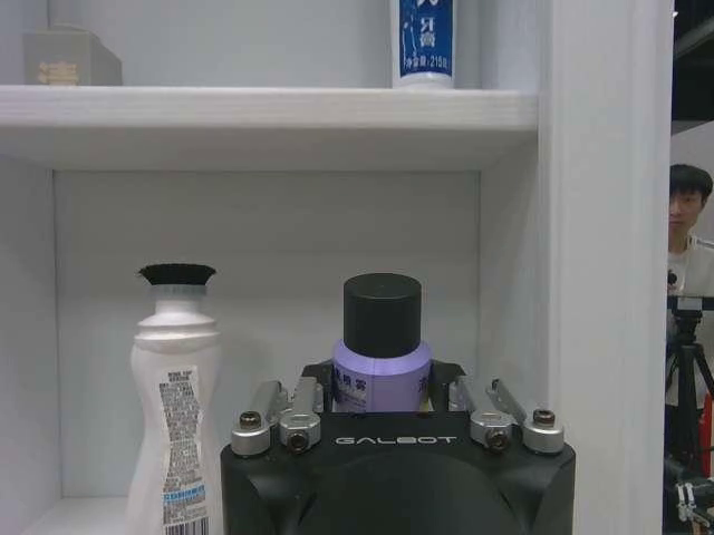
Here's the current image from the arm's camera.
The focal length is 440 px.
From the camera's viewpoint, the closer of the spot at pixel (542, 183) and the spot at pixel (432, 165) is the spot at pixel (542, 183).
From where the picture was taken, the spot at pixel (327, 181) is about 274 millimetres away.
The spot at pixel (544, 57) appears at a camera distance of 175 millimetres.
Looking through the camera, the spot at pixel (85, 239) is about 270 millimetres away.
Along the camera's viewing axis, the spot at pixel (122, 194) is 270 millimetres out.
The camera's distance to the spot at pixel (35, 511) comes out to 249 millimetres.
